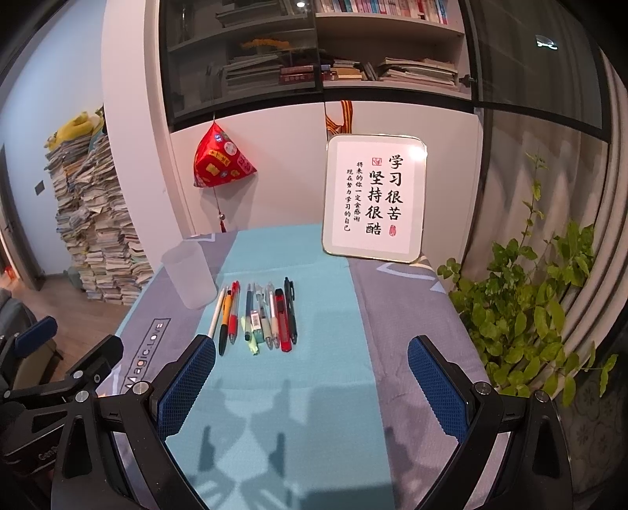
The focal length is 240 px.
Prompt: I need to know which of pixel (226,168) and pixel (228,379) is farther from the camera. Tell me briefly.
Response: Of pixel (226,168) and pixel (228,379), the more distant from the viewpoint is pixel (226,168).

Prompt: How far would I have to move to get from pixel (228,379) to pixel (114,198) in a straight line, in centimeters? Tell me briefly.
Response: The segment joining pixel (228,379) and pixel (114,198) has a length of 103.2 centimeters.

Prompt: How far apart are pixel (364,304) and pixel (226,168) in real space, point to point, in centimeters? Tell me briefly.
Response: In the real scene, pixel (364,304) and pixel (226,168) are separated by 53.3 centimeters, point to point.

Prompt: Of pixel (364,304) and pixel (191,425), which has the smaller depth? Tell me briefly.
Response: Looking at pixel (364,304) and pixel (191,425), what sits nearer the lens is pixel (191,425).

